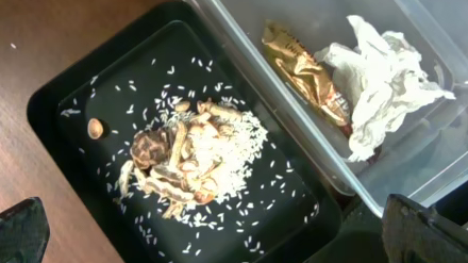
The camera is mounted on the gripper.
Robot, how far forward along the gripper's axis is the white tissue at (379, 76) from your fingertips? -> 21.7 centimeters.
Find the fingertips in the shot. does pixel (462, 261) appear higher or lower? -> Lower.
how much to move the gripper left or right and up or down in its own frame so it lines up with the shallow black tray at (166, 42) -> Left: 5.4 centimeters, then down: 4.0 centimeters.
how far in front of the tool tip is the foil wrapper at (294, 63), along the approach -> 24.1 centimeters.
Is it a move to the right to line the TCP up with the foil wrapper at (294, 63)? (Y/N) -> Y.
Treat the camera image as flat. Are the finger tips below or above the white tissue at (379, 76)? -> Below.
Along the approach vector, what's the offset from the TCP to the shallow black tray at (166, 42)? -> 27.7 centimeters.
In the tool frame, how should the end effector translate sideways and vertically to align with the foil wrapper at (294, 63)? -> Right: 7.3 centimeters, then down: 4.9 centimeters.
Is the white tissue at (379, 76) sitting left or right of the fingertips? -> Right.
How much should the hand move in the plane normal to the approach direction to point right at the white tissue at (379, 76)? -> Right: 14.6 centimeters, then down: 5.2 centimeters.
